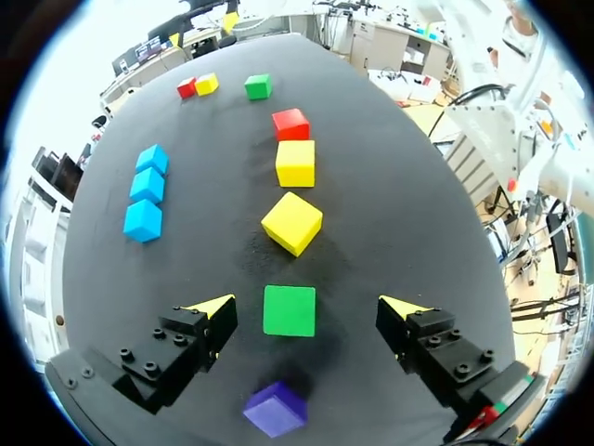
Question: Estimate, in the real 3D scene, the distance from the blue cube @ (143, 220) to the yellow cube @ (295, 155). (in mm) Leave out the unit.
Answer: 150

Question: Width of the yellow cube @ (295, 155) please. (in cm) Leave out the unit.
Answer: 3.0

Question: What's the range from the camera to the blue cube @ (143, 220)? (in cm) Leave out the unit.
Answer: 13.2

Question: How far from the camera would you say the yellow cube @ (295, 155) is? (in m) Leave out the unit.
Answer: 0.149

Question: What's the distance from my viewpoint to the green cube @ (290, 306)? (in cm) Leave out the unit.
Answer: 10.7

